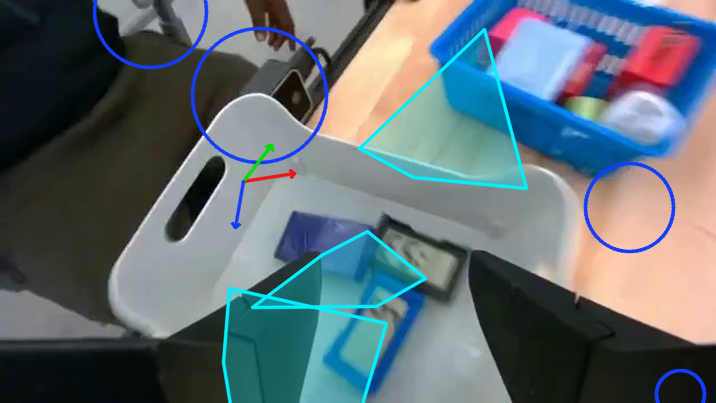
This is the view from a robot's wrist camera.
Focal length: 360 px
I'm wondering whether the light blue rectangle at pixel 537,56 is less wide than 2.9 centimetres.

nope

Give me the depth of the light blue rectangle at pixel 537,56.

It's 22.8 centimetres away.

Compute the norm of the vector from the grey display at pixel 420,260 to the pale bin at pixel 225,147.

About 13.7 centimetres.

